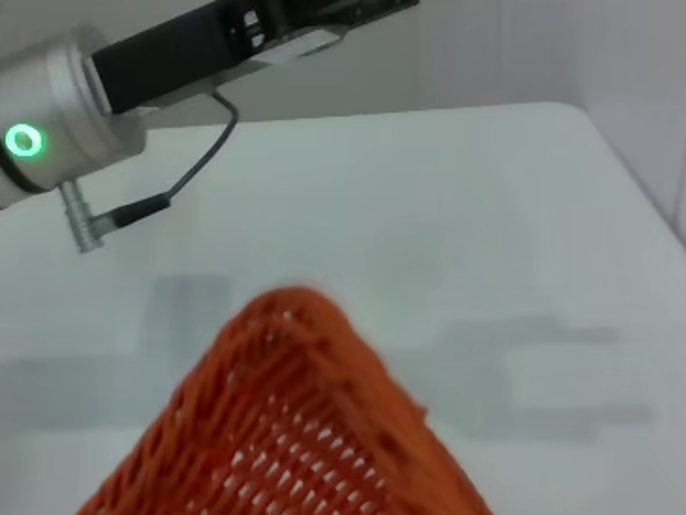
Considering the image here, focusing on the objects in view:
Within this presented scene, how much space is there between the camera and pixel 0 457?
22.04 inches

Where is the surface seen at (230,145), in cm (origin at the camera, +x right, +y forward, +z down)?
(-8.4, 84.4, -8.3)

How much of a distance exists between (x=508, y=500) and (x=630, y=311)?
17.4cm

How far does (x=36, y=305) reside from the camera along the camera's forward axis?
0.671m

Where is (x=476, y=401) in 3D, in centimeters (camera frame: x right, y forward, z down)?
(6.9, 58.8, 7.4)

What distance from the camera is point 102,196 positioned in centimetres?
77.9

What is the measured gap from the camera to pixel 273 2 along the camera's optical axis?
1.364 feet

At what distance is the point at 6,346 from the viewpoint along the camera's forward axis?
25.09 inches

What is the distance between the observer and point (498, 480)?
0.534 meters

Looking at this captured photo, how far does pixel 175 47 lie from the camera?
440mm

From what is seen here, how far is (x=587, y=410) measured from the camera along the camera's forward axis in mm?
578

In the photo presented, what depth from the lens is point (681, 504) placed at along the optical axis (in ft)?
1.704

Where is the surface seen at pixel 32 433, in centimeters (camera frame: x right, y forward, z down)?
(-15.8, 57.5, 9.0)
